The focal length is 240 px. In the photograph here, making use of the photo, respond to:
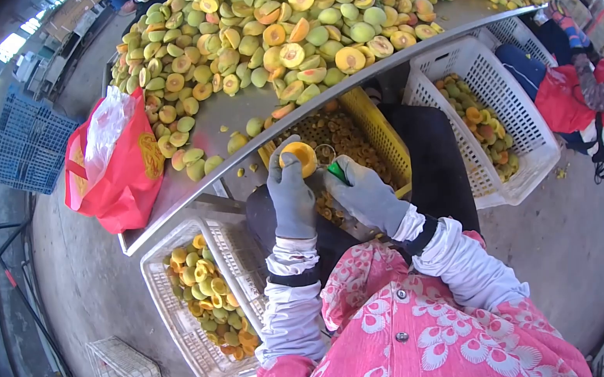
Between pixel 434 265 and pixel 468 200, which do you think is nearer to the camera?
pixel 434 265

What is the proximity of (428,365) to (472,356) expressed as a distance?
0.046 meters

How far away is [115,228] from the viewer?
52.4 centimetres

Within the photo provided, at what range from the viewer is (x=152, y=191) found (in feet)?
1.885

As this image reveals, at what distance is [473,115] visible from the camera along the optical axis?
66.2 centimetres

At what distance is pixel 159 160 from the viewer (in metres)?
0.540

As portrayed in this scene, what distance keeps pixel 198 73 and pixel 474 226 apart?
2.705 ft

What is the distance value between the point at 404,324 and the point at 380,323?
4.4cm

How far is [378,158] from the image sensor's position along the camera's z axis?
84.1 cm

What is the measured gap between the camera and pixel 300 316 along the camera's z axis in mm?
312

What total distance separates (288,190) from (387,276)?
236 millimetres

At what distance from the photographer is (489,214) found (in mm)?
737

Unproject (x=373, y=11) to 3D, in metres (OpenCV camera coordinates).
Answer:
(0.166, -0.441, 0.452)

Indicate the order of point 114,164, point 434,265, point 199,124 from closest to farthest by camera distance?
1. point 434,265
2. point 114,164
3. point 199,124

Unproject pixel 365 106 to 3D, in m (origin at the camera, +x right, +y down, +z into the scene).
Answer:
(0.180, -0.240, 0.651)

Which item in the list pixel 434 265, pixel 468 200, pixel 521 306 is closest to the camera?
pixel 521 306

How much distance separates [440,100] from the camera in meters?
0.574

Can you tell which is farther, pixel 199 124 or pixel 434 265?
pixel 199 124

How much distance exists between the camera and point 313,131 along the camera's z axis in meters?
0.929

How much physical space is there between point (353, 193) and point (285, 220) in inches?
3.96

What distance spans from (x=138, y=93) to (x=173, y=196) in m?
0.302

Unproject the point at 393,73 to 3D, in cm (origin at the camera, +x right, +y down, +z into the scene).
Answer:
(39.1, -50.9, 90.7)

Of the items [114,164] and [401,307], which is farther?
[114,164]
